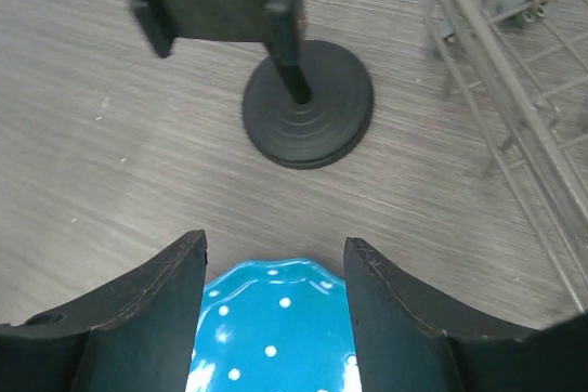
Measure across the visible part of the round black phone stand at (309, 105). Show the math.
True size ≈ 10.9 cm
Edges: (247, 133), (371, 79)
Size in the image = sqrt((371 - 247)^2 + (133 - 79)^2) = 135 px
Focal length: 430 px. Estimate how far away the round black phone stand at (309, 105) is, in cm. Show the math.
Depth = focal length * true size / size in the image = 430 * 10.9 / 135 = 34.7 cm
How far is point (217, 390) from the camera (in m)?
0.320
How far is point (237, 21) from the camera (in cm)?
18.8
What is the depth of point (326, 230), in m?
0.335
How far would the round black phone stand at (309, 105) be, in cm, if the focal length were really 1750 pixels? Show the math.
Depth = focal length * true size / size in the image = 1750 * 10.9 / 135 = 141.3 cm
